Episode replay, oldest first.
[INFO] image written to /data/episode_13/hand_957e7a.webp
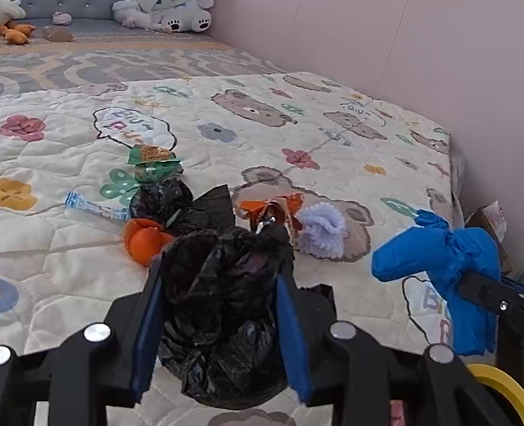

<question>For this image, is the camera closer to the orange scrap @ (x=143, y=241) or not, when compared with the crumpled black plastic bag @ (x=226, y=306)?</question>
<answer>Nope.</answer>
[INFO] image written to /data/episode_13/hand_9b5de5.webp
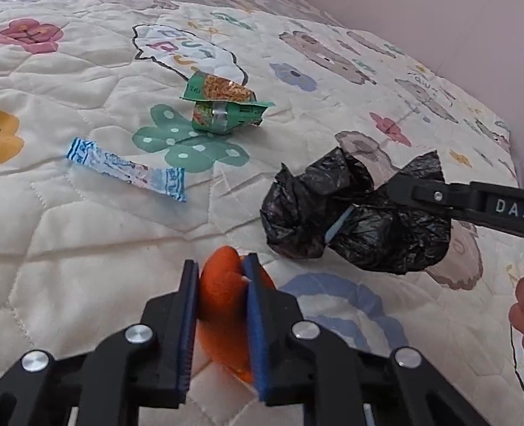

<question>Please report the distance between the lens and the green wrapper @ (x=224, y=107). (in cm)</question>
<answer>27.2 cm.</answer>
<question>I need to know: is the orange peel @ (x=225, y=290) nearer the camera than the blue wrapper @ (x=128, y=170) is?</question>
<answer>Yep.</answer>
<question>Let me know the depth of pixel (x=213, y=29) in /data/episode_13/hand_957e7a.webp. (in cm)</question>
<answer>205.8 cm.</answer>
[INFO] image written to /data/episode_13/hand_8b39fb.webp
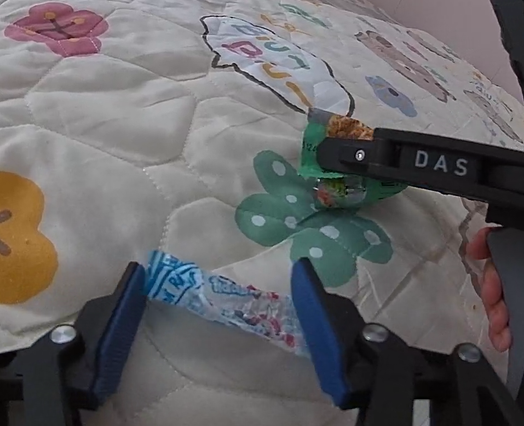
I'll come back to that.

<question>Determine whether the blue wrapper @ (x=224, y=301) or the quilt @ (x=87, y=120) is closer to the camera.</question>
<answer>The blue wrapper.</answer>
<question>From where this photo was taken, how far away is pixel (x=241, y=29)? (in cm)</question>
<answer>33.1 cm.</answer>
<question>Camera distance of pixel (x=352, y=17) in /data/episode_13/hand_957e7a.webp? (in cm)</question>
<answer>155.4 cm.</answer>
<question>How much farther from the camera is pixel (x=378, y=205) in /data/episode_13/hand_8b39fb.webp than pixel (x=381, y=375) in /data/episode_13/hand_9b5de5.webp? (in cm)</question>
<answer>14.5 cm.</answer>
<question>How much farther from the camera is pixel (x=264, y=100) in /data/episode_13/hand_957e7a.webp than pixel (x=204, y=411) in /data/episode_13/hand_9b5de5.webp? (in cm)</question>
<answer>88.9 cm.</answer>
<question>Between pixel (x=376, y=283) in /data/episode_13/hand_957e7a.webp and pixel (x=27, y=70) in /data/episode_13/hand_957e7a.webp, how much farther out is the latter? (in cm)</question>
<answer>30.3 cm.</answer>
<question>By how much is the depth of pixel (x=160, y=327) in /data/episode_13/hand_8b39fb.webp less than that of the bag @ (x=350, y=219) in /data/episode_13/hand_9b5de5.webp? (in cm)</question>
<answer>9.5 cm.</answer>
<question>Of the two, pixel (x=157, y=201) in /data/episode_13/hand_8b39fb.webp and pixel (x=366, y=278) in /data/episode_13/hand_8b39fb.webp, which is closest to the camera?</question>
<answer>Pixel (x=157, y=201) in /data/episode_13/hand_8b39fb.webp.</answer>
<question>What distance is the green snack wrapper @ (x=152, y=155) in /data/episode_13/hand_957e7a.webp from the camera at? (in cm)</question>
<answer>44.9 cm.</answer>
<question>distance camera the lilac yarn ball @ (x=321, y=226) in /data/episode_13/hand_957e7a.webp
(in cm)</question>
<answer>40.9 cm.</answer>
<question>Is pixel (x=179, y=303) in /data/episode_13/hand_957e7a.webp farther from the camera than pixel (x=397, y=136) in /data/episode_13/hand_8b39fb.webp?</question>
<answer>Nope.</answer>
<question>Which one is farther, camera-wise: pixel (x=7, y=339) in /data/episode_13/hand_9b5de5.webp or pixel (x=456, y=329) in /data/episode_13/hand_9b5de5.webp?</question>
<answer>Pixel (x=456, y=329) in /data/episode_13/hand_9b5de5.webp.</answer>
